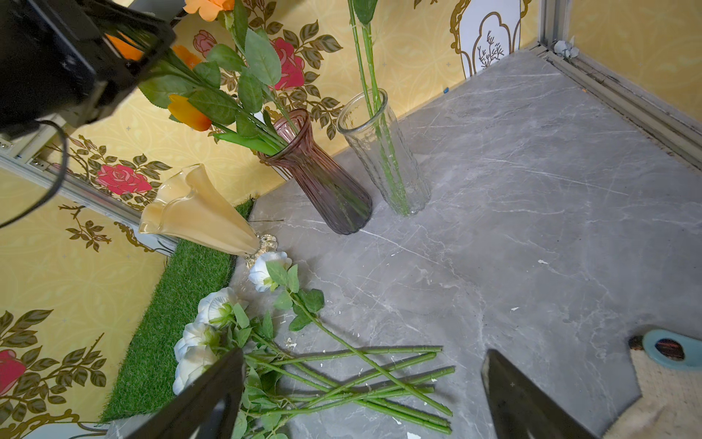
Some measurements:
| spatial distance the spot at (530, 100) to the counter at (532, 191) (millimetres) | 190 |
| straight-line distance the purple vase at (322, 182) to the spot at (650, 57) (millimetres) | 517 |
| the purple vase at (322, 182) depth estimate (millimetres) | 402 |
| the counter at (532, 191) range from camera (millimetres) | 364 |
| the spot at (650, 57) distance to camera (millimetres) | 362 |
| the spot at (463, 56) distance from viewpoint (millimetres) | 553 |
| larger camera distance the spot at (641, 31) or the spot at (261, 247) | spot at (261, 247) |
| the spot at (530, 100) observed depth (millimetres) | 447 |
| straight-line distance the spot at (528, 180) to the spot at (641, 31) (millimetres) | 259 |
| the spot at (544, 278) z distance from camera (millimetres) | 303 |
